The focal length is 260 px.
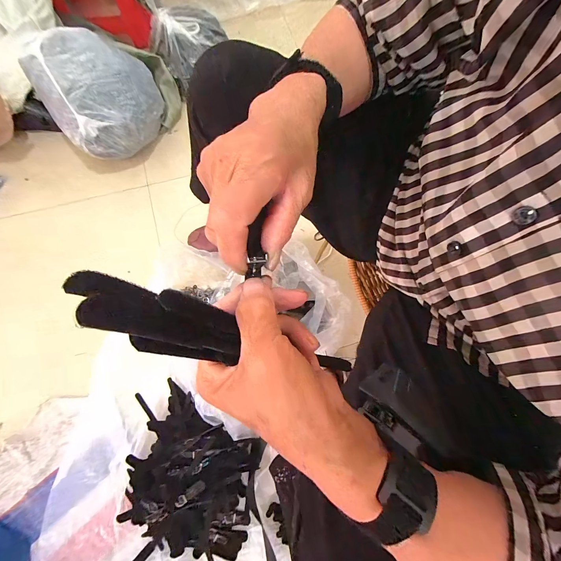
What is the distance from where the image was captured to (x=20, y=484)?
1.803 ft

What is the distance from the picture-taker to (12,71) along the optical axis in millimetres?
723

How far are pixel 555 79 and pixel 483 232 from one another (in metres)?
0.089

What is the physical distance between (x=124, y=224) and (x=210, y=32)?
0.627 m

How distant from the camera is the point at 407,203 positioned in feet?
1.003

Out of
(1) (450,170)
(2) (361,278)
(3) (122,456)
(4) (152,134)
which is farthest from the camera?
(4) (152,134)

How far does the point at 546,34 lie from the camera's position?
15.3 cm

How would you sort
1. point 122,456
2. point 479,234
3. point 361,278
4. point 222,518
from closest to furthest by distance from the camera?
1. point 479,234
2. point 361,278
3. point 222,518
4. point 122,456

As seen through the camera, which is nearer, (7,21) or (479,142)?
(479,142)

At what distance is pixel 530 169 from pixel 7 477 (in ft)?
3.149

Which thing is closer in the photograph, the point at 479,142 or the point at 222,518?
the point at 479,142

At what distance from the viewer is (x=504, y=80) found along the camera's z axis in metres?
0.189

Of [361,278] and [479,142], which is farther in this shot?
[361,278]

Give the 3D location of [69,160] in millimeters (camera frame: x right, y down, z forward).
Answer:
(-637, -363, 793)

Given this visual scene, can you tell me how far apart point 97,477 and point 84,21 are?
1.254 metres

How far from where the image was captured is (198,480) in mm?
519

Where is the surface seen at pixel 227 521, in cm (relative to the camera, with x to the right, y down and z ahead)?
(-10.5, 47.4, 51.9)

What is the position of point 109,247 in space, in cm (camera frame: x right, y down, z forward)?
(-47.1, -9.1, 72.5)

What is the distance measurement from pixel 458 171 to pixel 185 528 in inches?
27.73

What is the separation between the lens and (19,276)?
2.236 feet

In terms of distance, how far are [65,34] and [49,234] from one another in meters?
0.496

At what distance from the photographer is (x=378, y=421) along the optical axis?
0.594 ft

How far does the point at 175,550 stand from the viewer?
0.497 m
